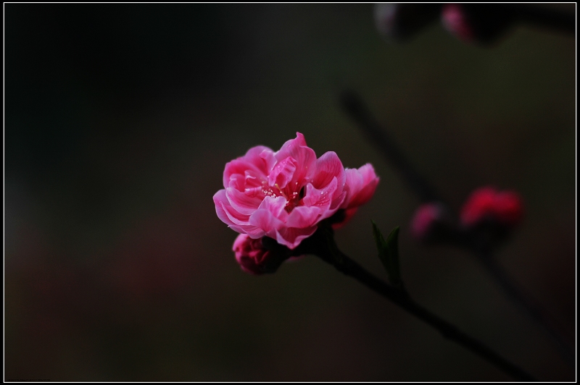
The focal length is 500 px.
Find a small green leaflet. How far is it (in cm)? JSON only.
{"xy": [388, 254], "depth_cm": 10.4}
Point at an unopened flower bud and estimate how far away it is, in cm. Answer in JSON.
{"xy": [477, 21], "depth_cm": 15.6}
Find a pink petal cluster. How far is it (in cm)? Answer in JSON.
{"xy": [288, 192], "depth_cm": 10.8}
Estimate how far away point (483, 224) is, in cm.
18.9
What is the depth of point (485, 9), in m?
0.15
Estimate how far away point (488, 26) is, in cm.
15.7
